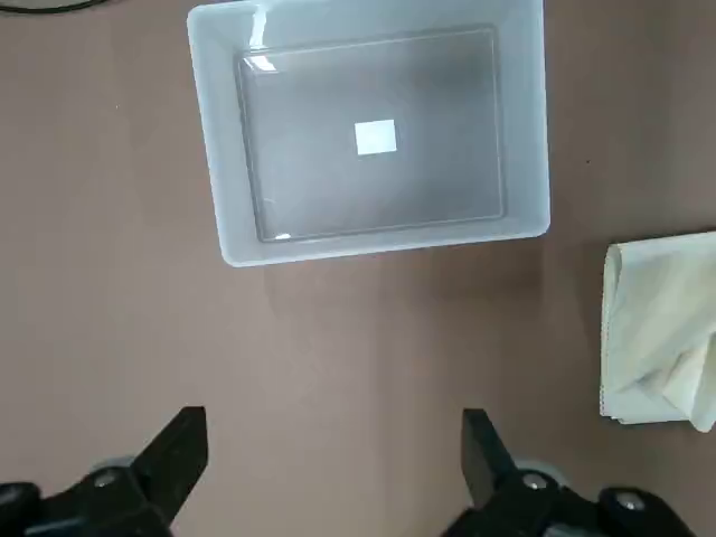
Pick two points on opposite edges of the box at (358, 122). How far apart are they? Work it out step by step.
Real span ≈ 32.3 cm
Edges: (205, 137), (544, 106)
Span in pixels = √((544 − 205)² + (137 − 106)²) = 340 px
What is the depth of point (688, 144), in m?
0.50
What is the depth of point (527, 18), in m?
0.41
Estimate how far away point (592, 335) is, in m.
0.54
